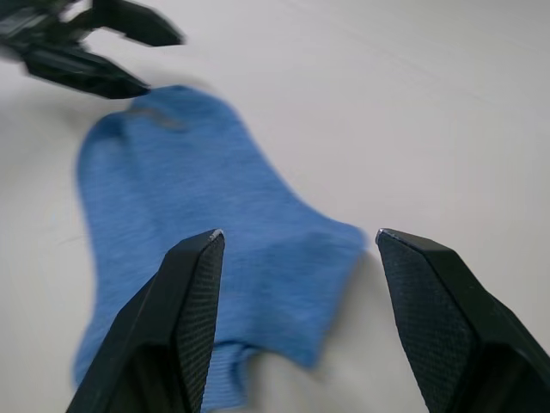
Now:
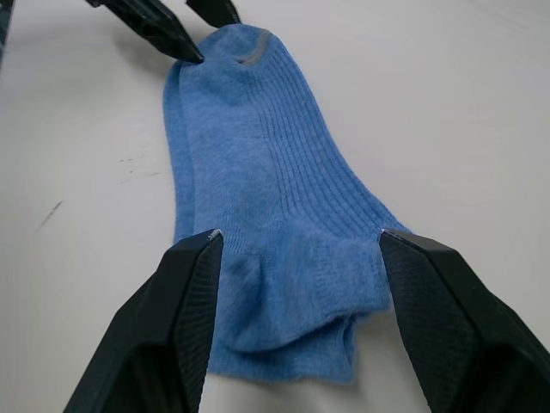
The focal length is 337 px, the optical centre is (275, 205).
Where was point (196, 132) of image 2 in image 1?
[104, 198]
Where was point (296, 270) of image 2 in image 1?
hidden
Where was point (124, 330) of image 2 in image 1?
on the gripper
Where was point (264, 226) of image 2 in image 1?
hidden
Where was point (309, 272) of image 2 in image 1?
hidden
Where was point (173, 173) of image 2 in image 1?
[85, 240]
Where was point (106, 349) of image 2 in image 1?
on the gripper
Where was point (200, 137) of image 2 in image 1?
[108, 202]
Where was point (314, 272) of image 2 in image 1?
hidden
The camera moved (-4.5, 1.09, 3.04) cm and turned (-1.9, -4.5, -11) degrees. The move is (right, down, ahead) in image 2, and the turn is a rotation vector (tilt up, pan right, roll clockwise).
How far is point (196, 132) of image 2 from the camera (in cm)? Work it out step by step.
Same point in image 1: (104, 198)
Lens distortion: small
Corrected for the turn = (104, 198) rotated by (1.9, 4.5, 11) degrees = (141, 158)
Shift in x = 141 - 196 = -55 px
Pixels from centre = 141 - 275 = -134 px
Depth = (focal length * move right - pixels from centre * move ahead) / shift = (337 * (-4.5) - (-134) * 3.04) / (-55) = (-1516.5 - (-407.36)) / (-55) = -1109.14 / (-55) = 20.2 cm
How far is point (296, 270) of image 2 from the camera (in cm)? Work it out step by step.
Same point in image 1: hidden, so can't triangulate
Depth by eye ≈ 11.9 cm
